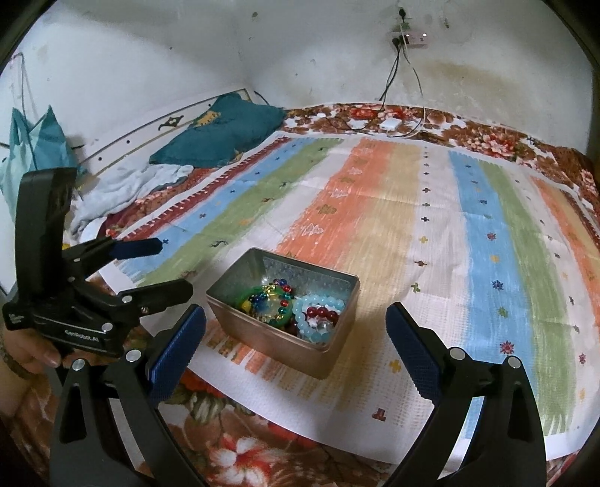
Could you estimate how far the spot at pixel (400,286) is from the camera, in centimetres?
28.5 cm
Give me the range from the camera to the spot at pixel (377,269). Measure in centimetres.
31.7 cm
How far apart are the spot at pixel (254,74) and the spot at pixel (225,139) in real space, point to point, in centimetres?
73.5 cm
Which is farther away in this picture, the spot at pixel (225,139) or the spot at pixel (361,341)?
The spot at pixel (225,139)
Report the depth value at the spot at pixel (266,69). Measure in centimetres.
107.2 cm
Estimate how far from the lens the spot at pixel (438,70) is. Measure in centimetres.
67.6 cm
